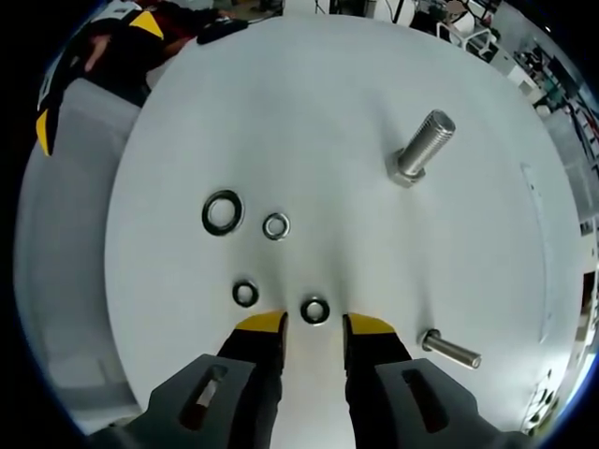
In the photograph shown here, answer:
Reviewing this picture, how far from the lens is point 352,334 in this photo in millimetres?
81

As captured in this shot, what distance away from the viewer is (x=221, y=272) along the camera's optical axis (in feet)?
0.418

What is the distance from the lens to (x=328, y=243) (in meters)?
0.132

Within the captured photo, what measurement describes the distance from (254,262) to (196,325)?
0.068 m

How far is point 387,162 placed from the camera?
0.146 metres

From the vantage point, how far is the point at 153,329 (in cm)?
11.5

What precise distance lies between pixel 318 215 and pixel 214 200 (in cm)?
7.9

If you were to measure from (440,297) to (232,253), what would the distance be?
0.158 metres

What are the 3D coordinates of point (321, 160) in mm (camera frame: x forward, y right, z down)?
(146, 11, -52)

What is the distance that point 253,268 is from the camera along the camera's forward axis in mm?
128

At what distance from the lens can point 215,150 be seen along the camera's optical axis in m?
0.151

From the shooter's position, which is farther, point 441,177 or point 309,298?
point 441,177

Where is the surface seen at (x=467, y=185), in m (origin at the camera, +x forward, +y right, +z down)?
(0.143, 0.155, -0.042)

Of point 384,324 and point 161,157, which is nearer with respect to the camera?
point 384,324

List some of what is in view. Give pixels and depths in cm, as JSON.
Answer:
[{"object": "small washer", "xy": [315, 310], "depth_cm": 12.2}, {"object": "small bolt", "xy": [451, 349], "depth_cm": 8.1}]

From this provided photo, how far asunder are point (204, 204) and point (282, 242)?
6.8cm

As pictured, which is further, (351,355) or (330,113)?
(330,113)

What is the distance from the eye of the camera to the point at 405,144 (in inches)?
5.95
